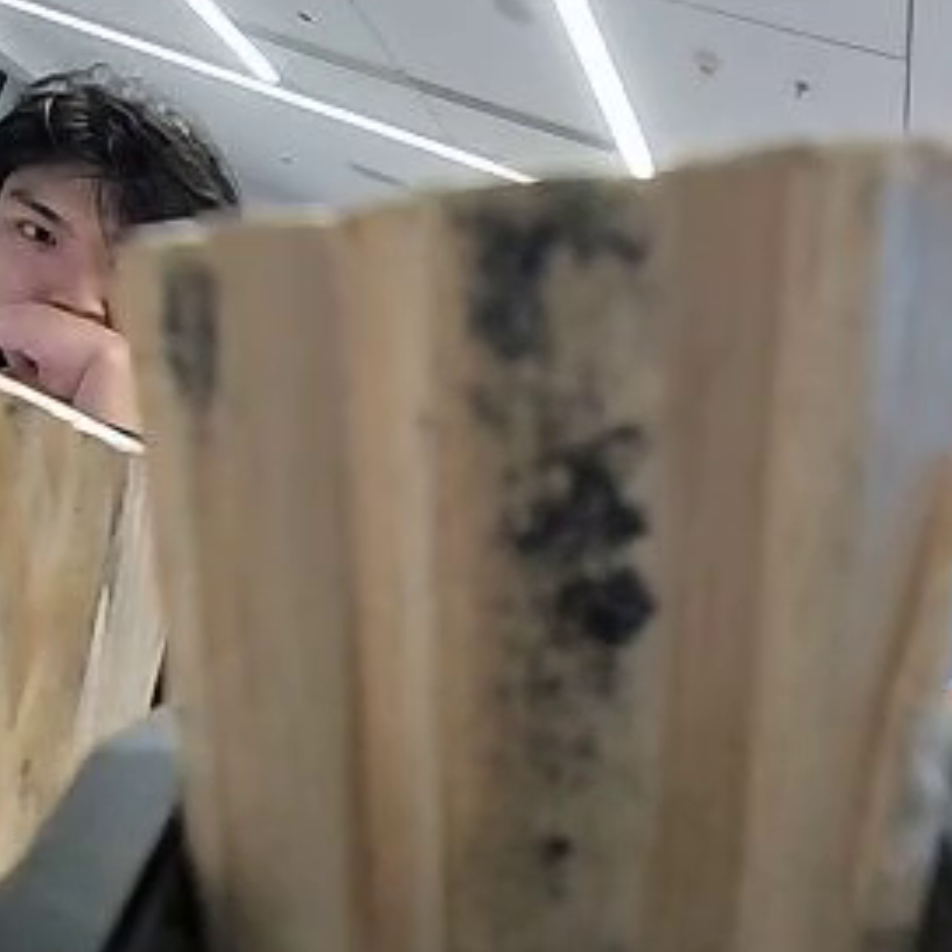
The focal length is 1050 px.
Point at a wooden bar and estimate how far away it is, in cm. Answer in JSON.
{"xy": [558, 488], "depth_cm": 5.6}
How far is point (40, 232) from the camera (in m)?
0.866
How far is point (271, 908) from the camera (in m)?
0.067
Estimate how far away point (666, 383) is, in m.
0.055
